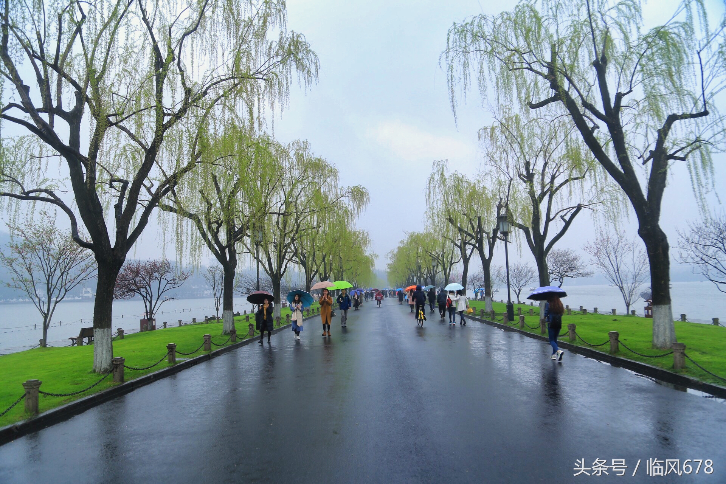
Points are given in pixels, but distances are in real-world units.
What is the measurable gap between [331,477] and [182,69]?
11067mm

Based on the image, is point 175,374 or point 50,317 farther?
point 50,317

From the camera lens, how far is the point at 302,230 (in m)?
25.6

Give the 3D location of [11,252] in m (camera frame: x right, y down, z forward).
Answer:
(-19.29, 0.55, 23.58)

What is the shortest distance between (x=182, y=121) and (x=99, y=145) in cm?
205

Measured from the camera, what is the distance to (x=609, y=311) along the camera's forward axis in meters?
39.5

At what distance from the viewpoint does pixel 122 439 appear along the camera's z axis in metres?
5.80

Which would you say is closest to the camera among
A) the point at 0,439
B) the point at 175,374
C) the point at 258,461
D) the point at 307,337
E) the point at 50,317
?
the point at 258,461

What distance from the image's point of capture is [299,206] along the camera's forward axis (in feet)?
87.2

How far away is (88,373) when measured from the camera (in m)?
10.4

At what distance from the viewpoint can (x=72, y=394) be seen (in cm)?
768

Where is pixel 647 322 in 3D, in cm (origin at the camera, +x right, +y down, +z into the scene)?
(1335, 377, 2014)

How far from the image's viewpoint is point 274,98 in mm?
13016

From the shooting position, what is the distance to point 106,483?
173 inches

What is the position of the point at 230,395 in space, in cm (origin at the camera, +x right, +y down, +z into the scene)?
(-249, 287, 804)

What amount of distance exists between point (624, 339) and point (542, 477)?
11.1m

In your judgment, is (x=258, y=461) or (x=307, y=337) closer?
(x=258, y=461)

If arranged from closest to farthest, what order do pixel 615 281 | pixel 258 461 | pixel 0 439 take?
pixel 258 461 < pixel 0 439 < pixel 615 281

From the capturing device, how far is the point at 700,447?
4871mm

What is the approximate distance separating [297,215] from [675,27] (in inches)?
765

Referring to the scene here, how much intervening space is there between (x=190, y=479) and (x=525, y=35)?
12.1 metres

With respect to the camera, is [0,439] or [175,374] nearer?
[0,439]

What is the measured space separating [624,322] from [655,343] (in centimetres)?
1047
